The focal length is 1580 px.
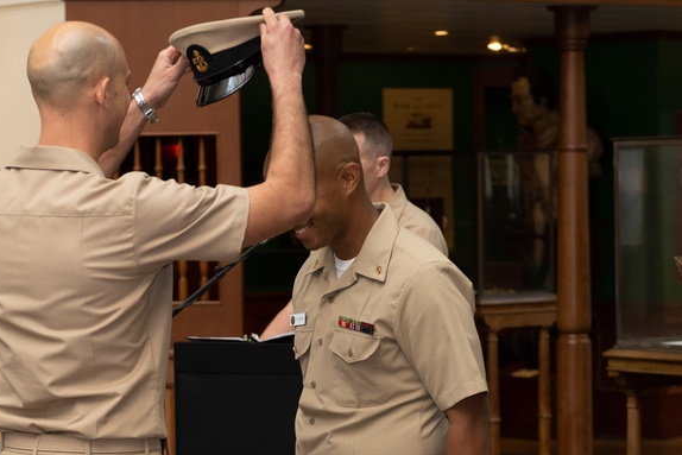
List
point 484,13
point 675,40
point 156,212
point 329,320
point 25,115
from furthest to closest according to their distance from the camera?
point 675,40, point 484,13, point 25,115, point 329,320, point 156,212

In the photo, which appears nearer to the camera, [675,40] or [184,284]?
[184,284]

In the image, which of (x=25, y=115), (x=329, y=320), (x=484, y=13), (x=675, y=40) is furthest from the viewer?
(x=675, y=40)

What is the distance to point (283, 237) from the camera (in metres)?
11.4

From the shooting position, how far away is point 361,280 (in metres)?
3.05

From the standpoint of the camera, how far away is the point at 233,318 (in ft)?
24.4

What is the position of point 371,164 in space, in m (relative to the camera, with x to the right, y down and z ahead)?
(0.10, -0.20, 5.04)

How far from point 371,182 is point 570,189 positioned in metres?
3.82

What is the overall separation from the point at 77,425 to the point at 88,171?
426 millimetres

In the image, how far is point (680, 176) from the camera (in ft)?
20.0

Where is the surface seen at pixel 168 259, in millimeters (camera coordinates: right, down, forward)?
(-287, 53, 2609)

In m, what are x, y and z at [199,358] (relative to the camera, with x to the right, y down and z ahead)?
(-0.37, 0.34, 4.08)

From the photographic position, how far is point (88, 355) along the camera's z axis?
8.53 feet

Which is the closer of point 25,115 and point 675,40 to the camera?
point 25,115

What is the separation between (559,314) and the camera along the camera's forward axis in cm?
868

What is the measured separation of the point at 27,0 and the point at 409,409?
503 centimetres

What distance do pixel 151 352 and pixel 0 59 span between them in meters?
5.22

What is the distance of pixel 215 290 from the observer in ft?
24.7

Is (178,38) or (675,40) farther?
(675,40)

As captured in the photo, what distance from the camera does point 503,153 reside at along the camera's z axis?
30.9 ft

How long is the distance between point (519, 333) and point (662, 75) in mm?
2199

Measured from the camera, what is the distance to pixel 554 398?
1094cm

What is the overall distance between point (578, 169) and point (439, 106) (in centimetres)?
374
